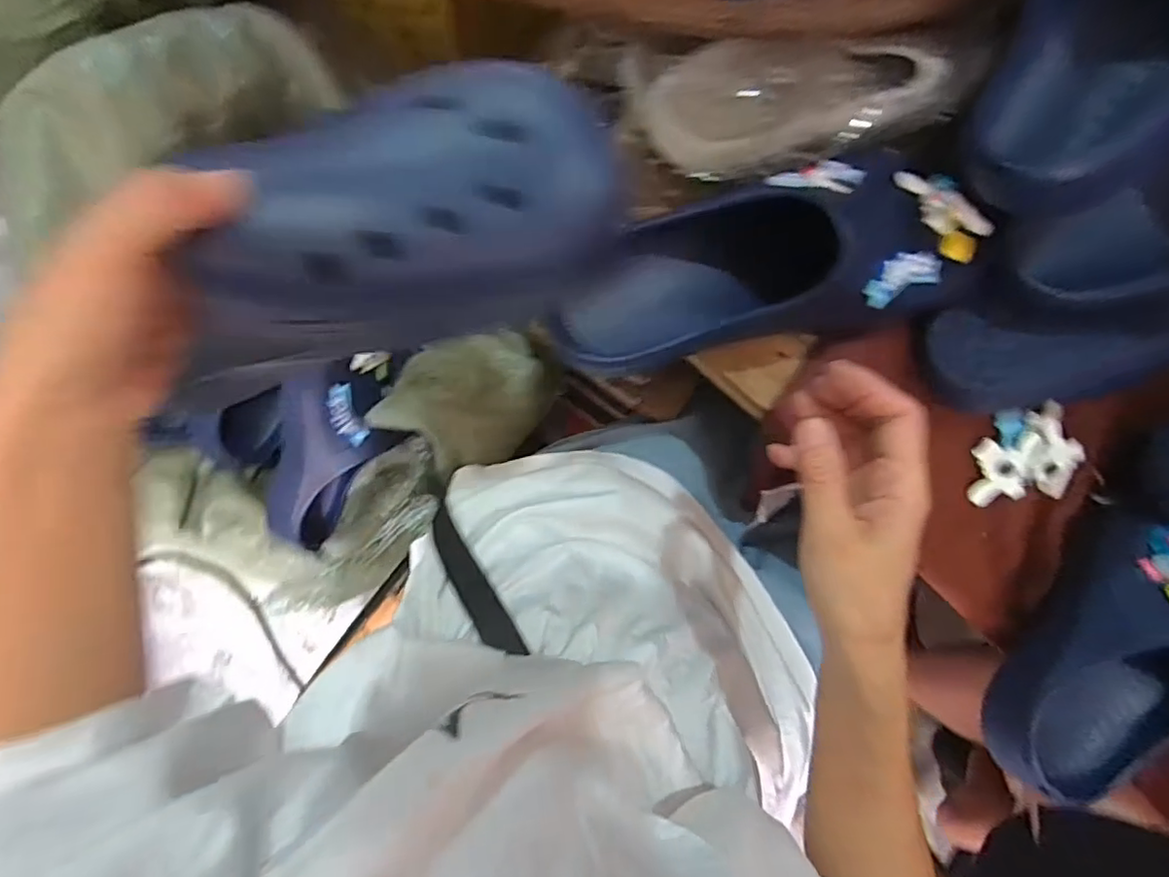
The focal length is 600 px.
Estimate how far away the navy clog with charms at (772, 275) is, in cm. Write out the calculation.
Endpoints: (551, 331), (980, 210)
Real span: about 28.6 cm
Span in the image = sqrt((980 - 551)^2 + (331 - 210)^2) = 446 px
Distance from the camera = focal length * real span / span in the image = 600 * 28.6 / 446 = 38.5 cm
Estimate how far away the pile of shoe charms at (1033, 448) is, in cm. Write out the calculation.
Endpoints: (971, 454), (1085, 454)
Real span: about 8.4 cm
Span in the image = 1085 - 971 = 114 px
Distance from the camera = focal length * real span / span in the image = 600 * 8.4 / 114 = 44.2 cm
